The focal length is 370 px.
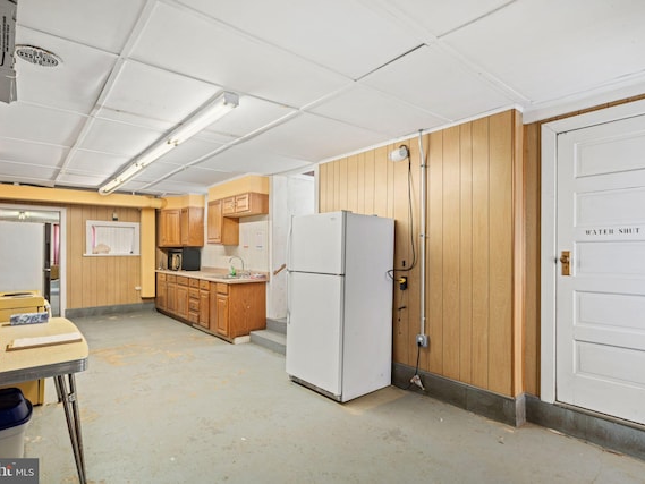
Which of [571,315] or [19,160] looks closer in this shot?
[571,315]

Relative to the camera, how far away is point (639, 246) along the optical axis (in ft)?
8.10

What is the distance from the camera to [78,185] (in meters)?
6.47

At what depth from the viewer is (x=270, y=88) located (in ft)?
8.50

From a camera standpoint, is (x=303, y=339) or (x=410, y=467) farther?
(x=303, y=339)

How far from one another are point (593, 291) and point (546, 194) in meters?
0.78

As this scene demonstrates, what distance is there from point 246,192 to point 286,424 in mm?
3573

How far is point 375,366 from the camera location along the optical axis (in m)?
3.48

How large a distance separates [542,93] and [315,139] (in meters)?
1.98

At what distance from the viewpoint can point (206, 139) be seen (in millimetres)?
3812

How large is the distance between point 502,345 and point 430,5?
7.98ft

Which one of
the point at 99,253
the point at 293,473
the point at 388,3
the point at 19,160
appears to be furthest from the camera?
the point at 99,253

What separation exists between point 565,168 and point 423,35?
163 cm

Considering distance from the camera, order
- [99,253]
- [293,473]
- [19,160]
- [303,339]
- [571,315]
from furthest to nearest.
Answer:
[99,253] → [19,160] → [303,339] → [571,315] → [293,473]

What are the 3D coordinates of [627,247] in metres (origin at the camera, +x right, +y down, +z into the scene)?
(2.07, 0.04, 2.52)

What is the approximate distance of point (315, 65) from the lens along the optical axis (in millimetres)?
2260

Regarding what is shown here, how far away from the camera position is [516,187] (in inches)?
113

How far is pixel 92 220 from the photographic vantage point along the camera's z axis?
723cm

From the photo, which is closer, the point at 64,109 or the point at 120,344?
the point at 64,109

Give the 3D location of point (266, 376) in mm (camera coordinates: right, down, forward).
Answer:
(-583, 1413, 3882)

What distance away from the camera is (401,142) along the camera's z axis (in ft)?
12.1

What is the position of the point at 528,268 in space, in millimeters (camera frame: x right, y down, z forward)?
(1655, 209, 2971)

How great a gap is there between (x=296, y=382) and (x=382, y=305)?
1167mm
